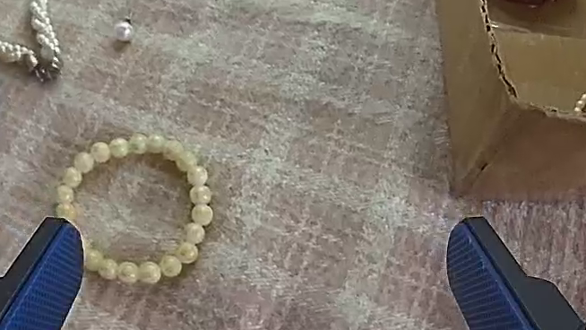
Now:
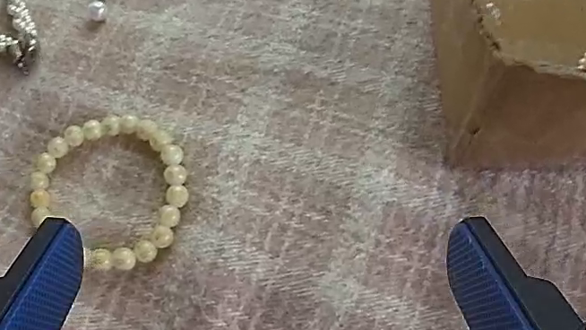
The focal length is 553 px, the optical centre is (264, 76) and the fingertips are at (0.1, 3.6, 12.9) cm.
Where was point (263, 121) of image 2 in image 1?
[285, 147]
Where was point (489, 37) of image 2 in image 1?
[506, 81]
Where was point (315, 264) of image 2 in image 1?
[331, 282]
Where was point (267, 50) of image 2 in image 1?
[288, 80]
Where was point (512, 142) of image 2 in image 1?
[517, 176]
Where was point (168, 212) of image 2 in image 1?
[193, 229]
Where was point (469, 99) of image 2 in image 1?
[482, 136]
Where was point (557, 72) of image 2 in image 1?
[565, 116]
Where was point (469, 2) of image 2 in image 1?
[489, 47]
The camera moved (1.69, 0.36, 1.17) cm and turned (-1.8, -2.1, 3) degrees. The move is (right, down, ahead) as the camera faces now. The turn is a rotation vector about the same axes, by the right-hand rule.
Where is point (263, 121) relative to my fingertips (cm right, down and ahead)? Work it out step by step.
Match in image 1: (285, 147)
Lens distortion: small
Corrected for the turn = (285, 147) rotated by (1.8, 2.1, -3) degrees = (308, 128)
Shift in x = 308 − 263 = 45 px
Pixels from centre = 308 − 264 = 44 px
Depth = (focal length × move right − pixels from centre × move ahead) / shift = (553 × 1.69 − 44 × 1.17) / 45 = (934.57 − 51.48) / 45 = 883.09 / 45 = 19.6 cm
Right of the camera = (x − centre x) × depth / focal length = (263 − 264) × 19.6 / 553 = 0.0 cm
Down from the camera = (y − centre y) × depth / focal length = (121 − 76) × 19.6 / 553 = 1.6 cm
Offset = (right, down, depth) − fingertips = (0.0, 1.6, 19.6) − (0.1, 3.6, 12.9) = (-0.1, -2.0, 6.7) cm
If I closed now, would that point be between the fingertips? no
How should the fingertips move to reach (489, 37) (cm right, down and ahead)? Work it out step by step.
Match in image 1: (506, 81)
Lens distortion: too large to triangulate
Estimated depth ≈ 13.7 cm
Right of the camera ≈ 5.9 cm
Down from the camera ≈ -1.0 cm
Offset = (right, down, depth) − fingertips = (5.9, -1.0, 13.7) − (0.1, 3.6, 12.9) = (5.8, -4.6, 0.8) cm
If I closed now, would that point be between the fingertips? no
